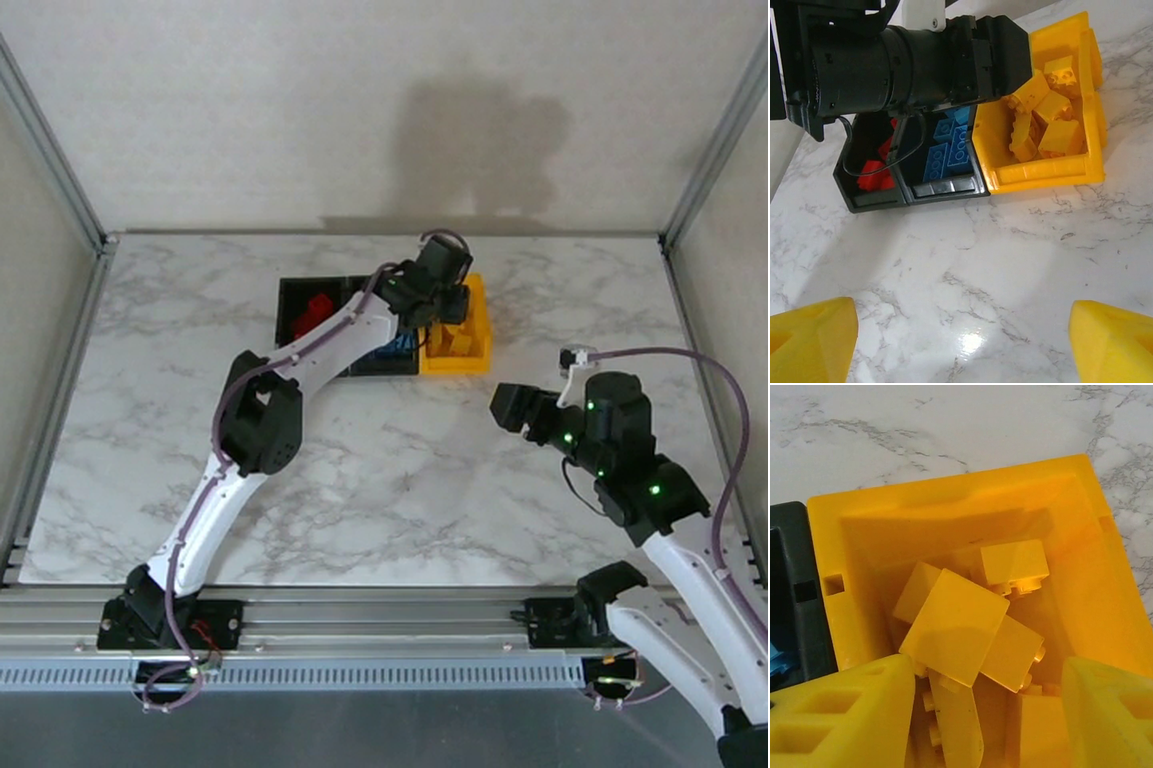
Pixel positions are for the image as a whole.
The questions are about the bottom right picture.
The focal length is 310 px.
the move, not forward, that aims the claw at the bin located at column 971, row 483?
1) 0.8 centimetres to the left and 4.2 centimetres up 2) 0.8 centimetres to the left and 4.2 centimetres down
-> 1)
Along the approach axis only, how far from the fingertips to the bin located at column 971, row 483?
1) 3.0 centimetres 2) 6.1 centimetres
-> 2)
